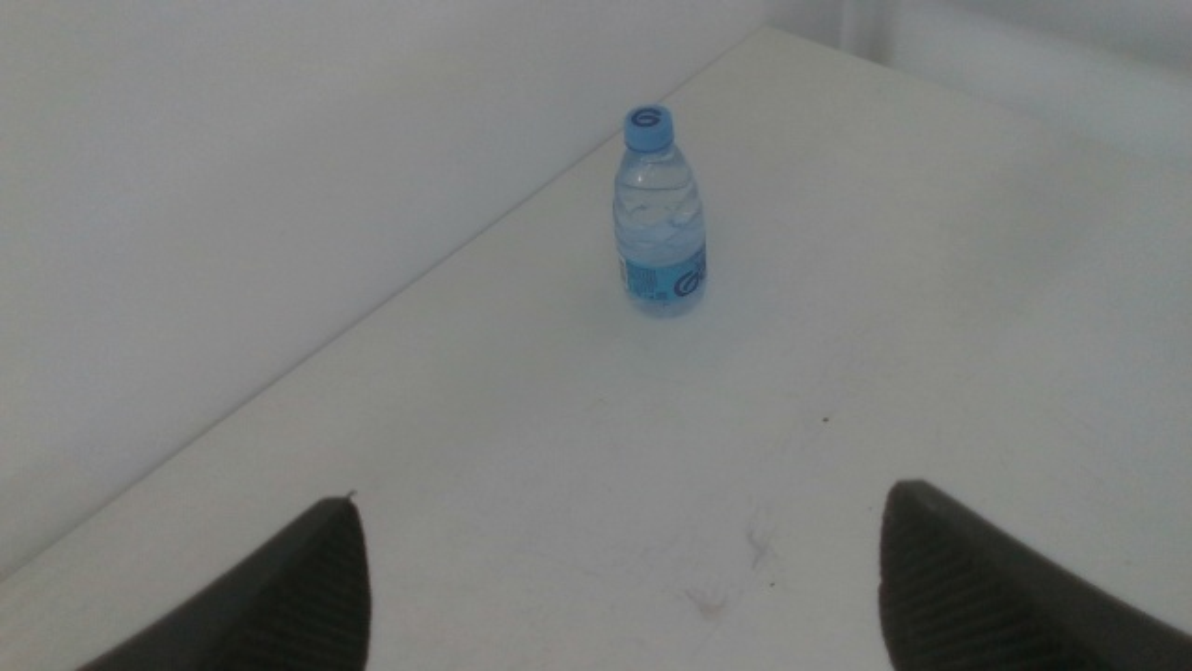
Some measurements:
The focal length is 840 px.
Looking at this photo, what's the depth of the bottle at <656, 204>? No need to be exact. Say it as you would aloud.
Five hundred fifty-eight millimetres.

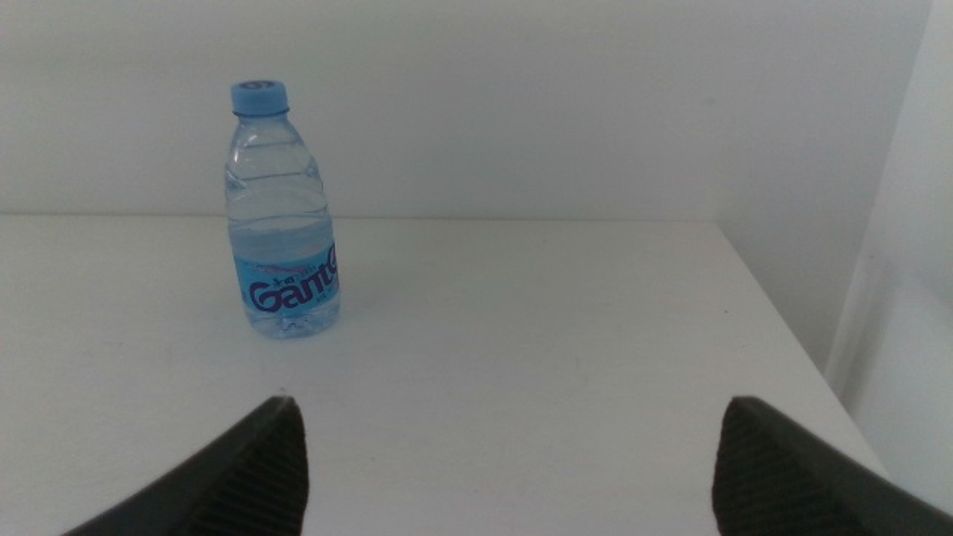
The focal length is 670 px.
Looking at this photo, what's the depth of the bottle at <276, 201>? No need to be exact. Say it as you would aloud.
Four hundred nineteen millimetres.

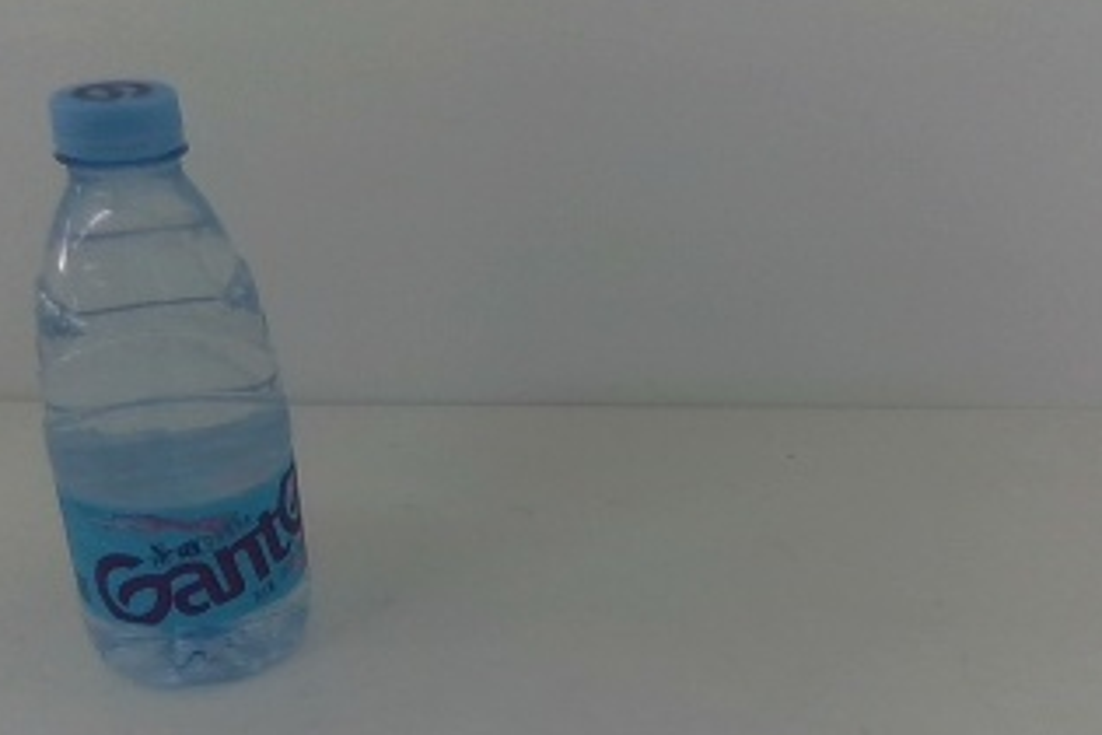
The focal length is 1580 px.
Looking at this photo, what's the depth of the bottle at <162, 383>? No need to be exact. Say it as you would aloud.
Four hundred twenty millimetres.

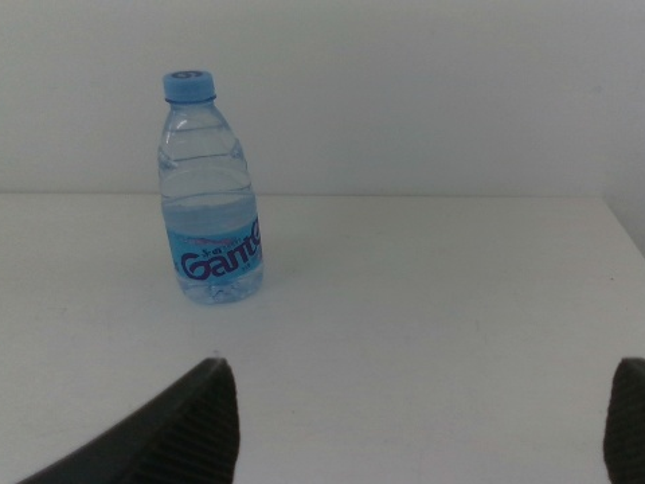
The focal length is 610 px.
Looking at this photo, what's the depth of the bottle at <204, 179>? No need to be exact. Say it as you would aloud.
Four hundred eighteen millimetres.

